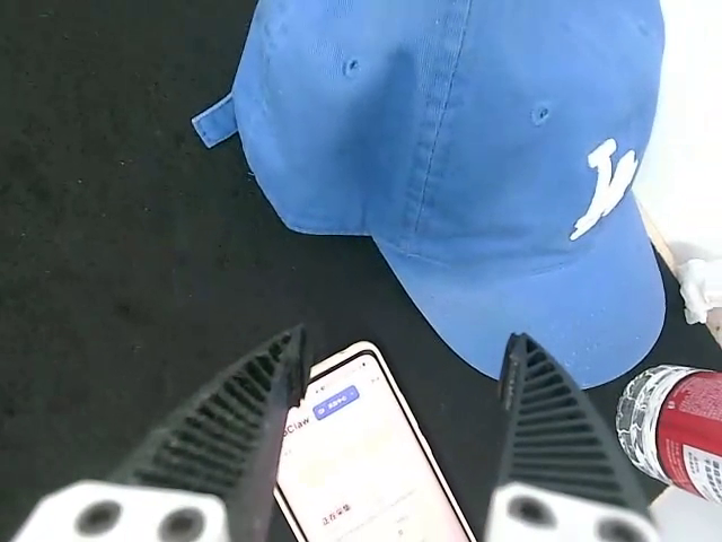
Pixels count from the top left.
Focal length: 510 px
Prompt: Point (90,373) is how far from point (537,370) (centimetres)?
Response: About 19.8 cm

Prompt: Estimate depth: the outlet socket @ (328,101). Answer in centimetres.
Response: No outlet socket in this image

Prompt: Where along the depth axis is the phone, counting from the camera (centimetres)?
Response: About 24.0 cm

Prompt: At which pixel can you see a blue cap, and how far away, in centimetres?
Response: (451,148), 17.6 cm

